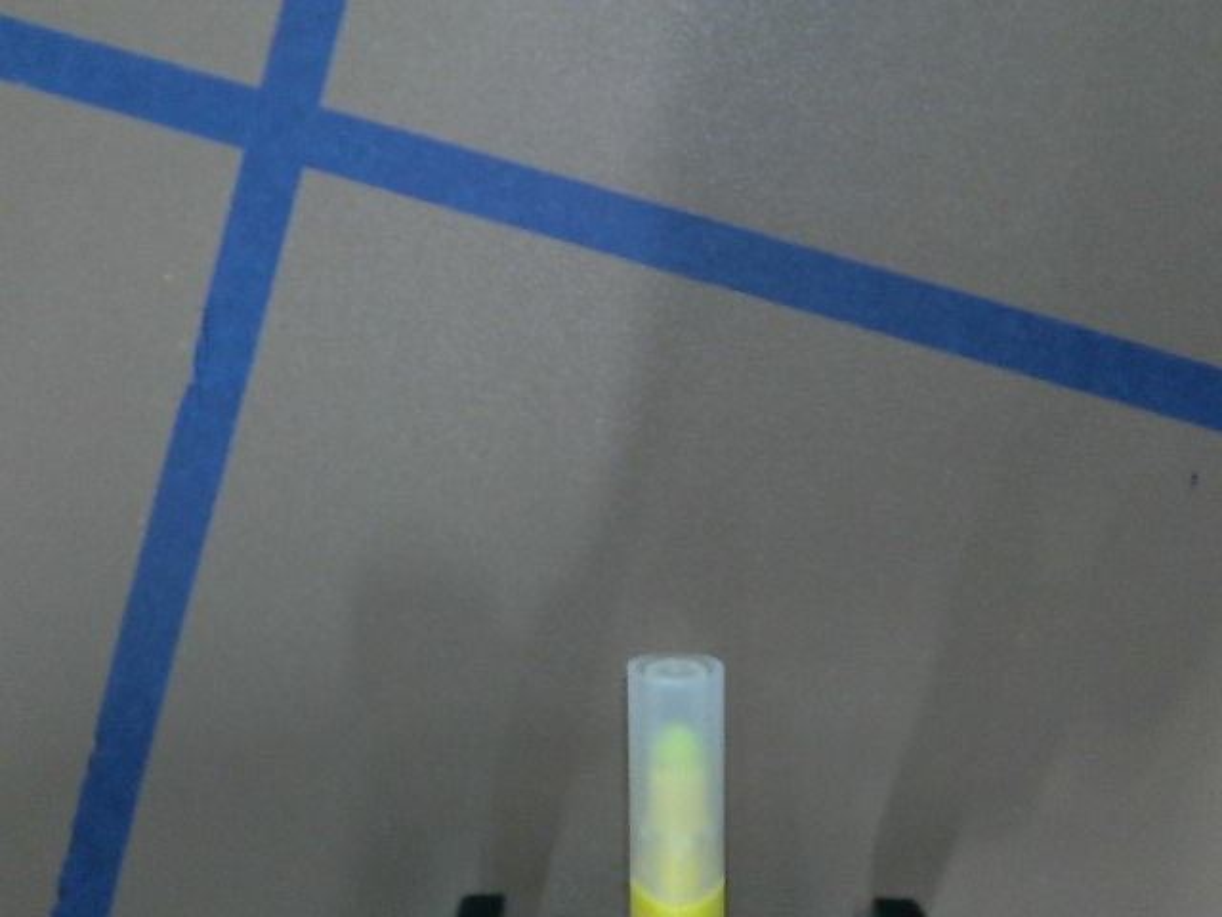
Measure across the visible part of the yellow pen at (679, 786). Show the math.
Actual size ≈ 1.5 cm
Edges: (631, 786), (722, 786)
Size in the image = 722 − 631 = 91 px
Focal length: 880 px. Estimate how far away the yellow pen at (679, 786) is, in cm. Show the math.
Distance = focal length × actual size ÷ size in the image = 880 × 1.5 ÷ 91 = 14.5 cm
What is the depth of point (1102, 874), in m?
0.153
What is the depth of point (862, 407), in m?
0.147
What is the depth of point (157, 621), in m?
0.152
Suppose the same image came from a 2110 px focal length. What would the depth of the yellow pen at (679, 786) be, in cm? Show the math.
Distance = focal length × actual size ÷ size in the image = 2110 × 1.5 ÷ 91 = 34.8 cm
